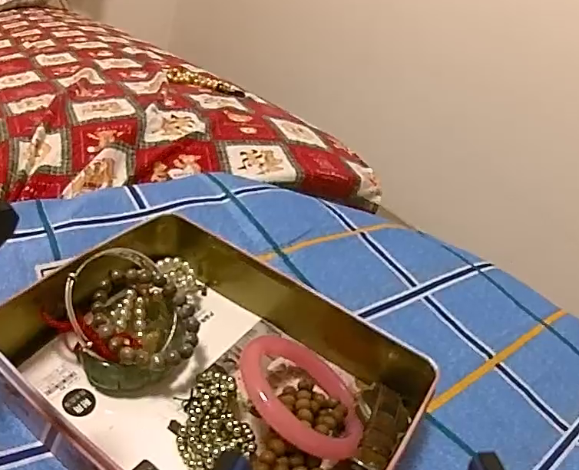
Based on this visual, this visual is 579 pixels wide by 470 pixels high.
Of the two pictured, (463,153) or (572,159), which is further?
(463,153)

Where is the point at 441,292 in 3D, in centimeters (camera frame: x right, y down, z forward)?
(11.9, 4.3, 35.4)

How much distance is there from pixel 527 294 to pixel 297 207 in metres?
0.215

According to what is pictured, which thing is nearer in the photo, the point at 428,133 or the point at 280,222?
the point at 280,222

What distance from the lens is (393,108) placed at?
1.479 metres

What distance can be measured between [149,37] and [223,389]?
2.469 m

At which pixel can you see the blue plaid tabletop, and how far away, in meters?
(523,357), 0.307 meters

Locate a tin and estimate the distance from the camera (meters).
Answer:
(287, 287), 0.270 meters

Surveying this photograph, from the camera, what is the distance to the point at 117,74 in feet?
2.349

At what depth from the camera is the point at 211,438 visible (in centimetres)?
20.9

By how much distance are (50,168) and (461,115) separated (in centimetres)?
119.6

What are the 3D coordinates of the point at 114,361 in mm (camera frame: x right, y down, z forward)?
(-92, 60, 224)

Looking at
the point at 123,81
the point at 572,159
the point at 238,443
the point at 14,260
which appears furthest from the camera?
the point at 572,159

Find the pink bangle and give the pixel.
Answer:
[252, 370]

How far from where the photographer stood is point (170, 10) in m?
2.264

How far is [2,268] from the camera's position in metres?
0.268

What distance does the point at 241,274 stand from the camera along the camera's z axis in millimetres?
288

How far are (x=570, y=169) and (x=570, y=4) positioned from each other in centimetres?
47.7

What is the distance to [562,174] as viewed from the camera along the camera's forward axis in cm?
112.6

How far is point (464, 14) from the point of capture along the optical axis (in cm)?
122.8
